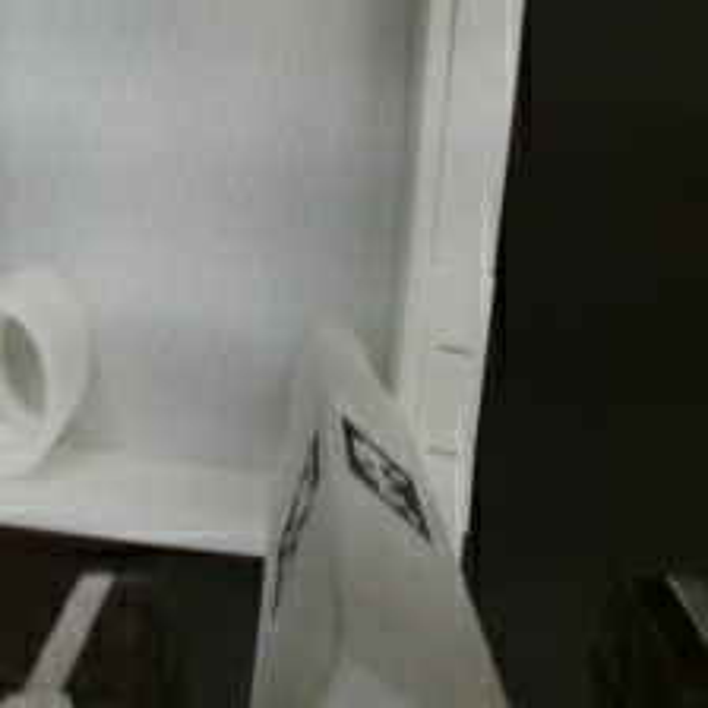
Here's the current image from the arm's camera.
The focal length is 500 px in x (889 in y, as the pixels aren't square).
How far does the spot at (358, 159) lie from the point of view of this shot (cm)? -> The depth is 17.8 cm.
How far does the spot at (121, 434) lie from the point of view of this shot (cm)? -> The depth is 18.2 cm.
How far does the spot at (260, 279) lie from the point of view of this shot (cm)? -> The depth is 18.0 cm.
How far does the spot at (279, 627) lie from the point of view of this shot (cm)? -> The depth is 8.2 cm.
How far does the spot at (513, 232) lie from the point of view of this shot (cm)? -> The depth is 18.8 cm.
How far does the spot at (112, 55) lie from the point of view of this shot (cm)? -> The depth is 16.6 cm.
